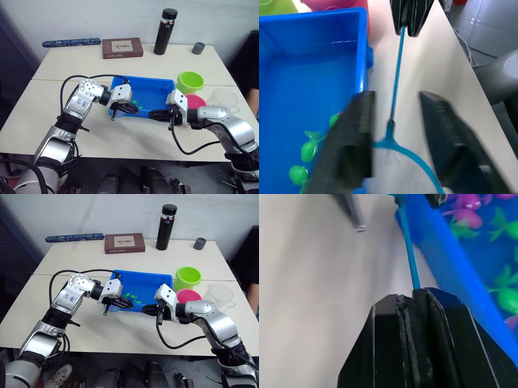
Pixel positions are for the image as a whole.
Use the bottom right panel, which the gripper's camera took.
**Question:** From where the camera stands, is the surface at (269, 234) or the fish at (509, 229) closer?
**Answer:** the fish at (509, 229)

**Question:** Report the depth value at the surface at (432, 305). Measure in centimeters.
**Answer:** 7.9 centimeters

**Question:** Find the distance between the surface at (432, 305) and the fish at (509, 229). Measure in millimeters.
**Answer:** 185 millimeters

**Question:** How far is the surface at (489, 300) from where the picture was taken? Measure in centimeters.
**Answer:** 14.8 centimeters

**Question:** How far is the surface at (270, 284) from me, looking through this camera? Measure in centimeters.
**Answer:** 26.3 centimeters

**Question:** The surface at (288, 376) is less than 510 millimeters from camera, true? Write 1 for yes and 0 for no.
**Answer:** 1

